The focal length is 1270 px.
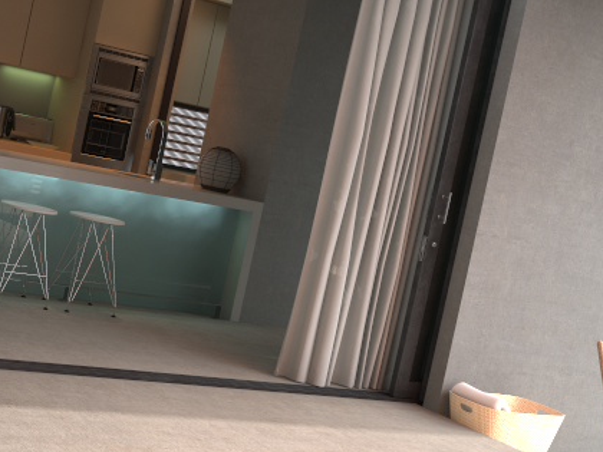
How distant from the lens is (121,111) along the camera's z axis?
10.8m

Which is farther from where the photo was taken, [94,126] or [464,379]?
[94,126]

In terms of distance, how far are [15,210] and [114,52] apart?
2981mm

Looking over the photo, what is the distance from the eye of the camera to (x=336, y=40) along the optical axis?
947cm

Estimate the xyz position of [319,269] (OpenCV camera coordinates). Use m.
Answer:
(0.10, 0.25, 7.50)

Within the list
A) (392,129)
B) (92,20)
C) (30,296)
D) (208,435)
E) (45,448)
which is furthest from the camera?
(92,20)

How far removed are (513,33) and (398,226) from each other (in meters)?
1.33

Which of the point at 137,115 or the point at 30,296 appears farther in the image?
the point at 137,115

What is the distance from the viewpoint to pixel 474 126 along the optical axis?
7.78 meters

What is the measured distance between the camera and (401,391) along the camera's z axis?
25.5 feet

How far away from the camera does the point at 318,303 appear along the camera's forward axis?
7.50 meters

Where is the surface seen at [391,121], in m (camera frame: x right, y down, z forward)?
(0.52, -0.62, 7.56)

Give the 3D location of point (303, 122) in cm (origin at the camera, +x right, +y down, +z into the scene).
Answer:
(1, -77, 942)

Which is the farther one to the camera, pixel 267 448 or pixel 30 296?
pixel 30 296

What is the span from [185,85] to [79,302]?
3.31 metres

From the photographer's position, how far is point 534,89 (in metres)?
7.70

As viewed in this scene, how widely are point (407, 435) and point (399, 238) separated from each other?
1.37m

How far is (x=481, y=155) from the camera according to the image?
767cm

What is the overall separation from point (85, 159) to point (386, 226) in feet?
12.6

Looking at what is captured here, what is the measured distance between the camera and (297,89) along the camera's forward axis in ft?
30.7

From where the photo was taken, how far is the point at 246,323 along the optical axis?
941 centimetres

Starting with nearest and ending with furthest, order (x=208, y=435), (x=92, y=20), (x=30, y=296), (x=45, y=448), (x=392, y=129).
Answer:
(x=45, y=448) → (x=208, y=435) → (x=392, y=129) → (x=30, y=296) → (x=92, y=20)

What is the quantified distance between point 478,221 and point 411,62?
1.02 metres
